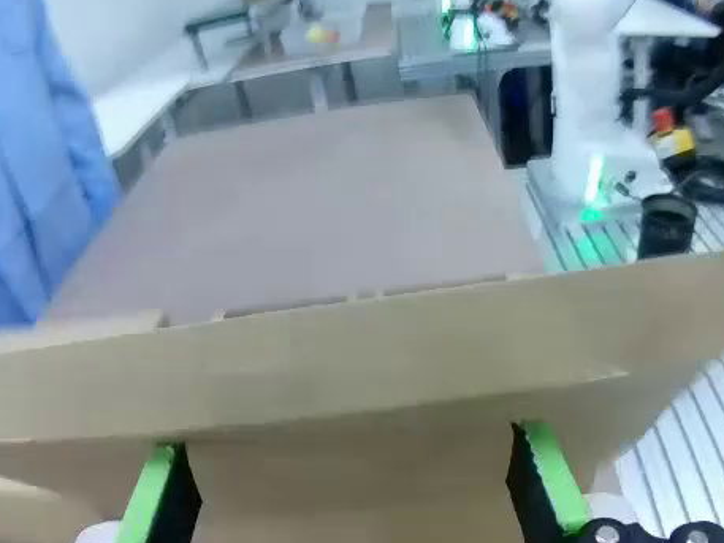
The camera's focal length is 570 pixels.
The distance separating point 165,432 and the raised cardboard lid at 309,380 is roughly 3.7 centimeters.
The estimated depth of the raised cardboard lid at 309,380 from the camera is 11.8 centimeters.
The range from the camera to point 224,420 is 12.1 centimeters.
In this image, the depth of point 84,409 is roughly 12.3 centimeters.
